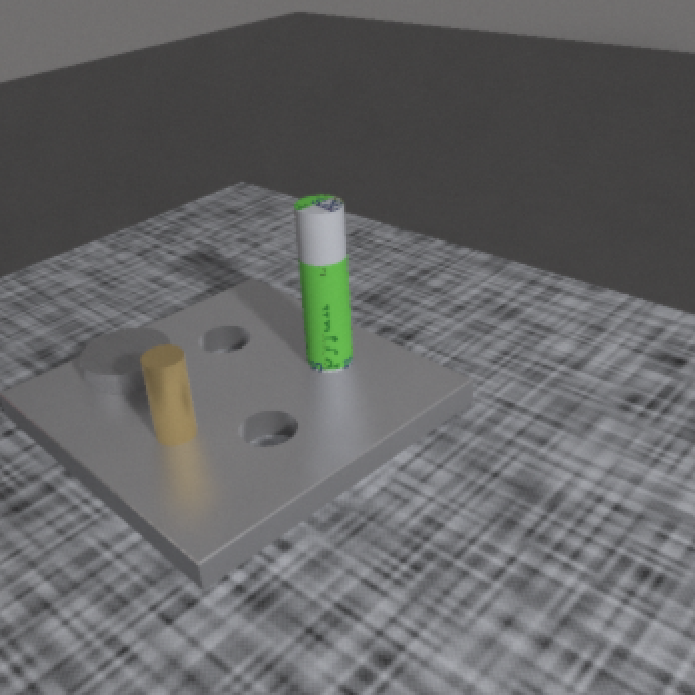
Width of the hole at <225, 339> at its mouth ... 2 cm
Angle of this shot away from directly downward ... 59 degrees
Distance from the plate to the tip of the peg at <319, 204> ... 6 cm
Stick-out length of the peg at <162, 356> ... 3 cm
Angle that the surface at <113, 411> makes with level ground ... 0 degrees
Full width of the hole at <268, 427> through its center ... 2 cm
